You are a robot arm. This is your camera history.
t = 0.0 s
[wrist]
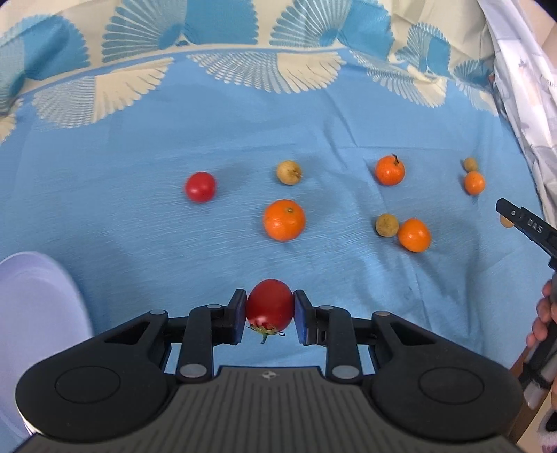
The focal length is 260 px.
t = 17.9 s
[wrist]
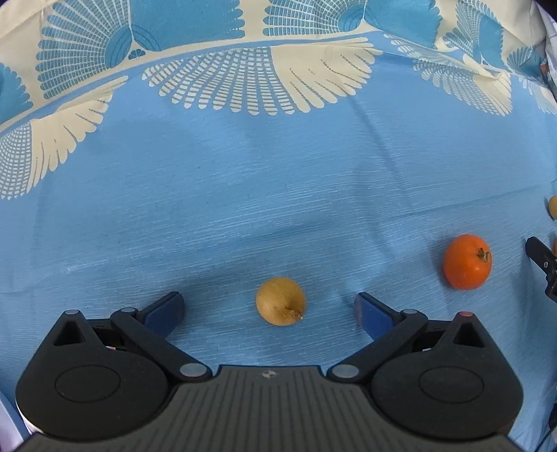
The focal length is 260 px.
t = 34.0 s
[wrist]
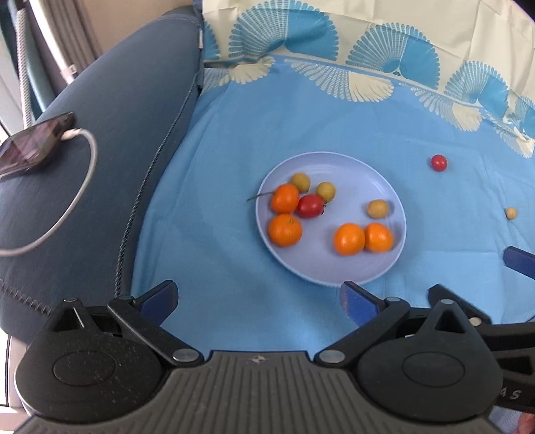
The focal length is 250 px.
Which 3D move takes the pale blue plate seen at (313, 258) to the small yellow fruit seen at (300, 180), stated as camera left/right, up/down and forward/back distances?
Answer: 0.9 centimetres left, 9.8 centimetres up, 3.7 centimetres forward.
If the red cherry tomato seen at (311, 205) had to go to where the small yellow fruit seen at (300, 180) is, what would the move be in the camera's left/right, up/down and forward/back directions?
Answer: 1.0 centimetres left, 3.5 centimetres up, 2.2 centimetres forward.
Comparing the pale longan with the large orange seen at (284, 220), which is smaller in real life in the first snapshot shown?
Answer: The pale longan.
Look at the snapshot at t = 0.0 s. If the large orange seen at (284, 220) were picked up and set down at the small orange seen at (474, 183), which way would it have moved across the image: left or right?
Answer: Right.
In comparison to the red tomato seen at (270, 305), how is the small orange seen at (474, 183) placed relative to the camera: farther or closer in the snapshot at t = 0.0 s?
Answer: Farther.
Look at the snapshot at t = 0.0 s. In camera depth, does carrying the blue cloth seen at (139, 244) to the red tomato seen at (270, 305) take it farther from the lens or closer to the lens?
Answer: Closer.
